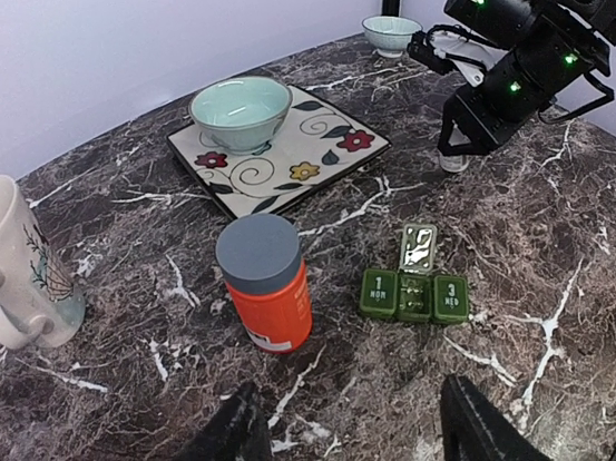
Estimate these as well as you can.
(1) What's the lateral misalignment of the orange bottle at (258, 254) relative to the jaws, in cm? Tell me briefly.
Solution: From here, 5.4 cm to the left.
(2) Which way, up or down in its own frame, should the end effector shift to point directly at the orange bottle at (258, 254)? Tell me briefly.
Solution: Go down.
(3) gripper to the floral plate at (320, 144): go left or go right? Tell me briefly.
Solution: Left.
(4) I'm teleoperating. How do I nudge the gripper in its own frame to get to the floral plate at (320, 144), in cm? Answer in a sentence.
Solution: The gripper should go 3.7 cm to the left, 4.2 cm down and 38.2 cm forward.
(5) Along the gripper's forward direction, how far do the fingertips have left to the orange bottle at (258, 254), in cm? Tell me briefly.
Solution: About 12.0 cm, forward only.
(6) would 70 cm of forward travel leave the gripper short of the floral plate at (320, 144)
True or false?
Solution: false
